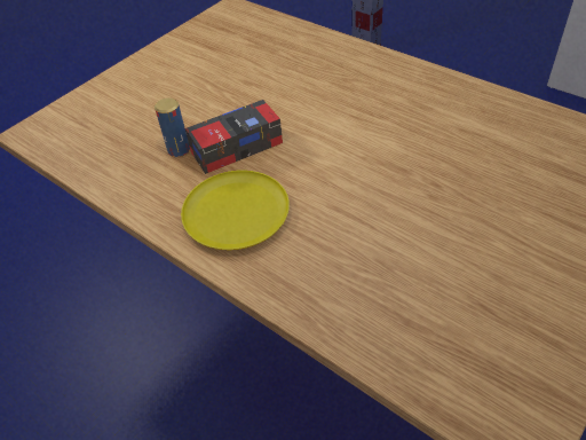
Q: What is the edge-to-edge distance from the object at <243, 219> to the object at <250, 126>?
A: About 3 centimetres
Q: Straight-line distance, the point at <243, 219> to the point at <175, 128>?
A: About 27 centimetres
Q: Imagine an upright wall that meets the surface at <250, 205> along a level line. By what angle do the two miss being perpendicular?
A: About 0 degrees
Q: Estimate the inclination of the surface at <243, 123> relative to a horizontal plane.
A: About 0 degrees
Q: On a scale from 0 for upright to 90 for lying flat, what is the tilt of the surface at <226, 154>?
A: About 0 degrees
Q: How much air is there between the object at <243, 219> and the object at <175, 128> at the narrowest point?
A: About 12 centimetres
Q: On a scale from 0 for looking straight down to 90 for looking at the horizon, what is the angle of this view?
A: About 43 degrees
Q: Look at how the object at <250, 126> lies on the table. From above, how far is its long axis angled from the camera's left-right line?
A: About 28 degrees
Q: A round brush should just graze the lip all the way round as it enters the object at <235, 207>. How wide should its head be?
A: About 22 centimetres
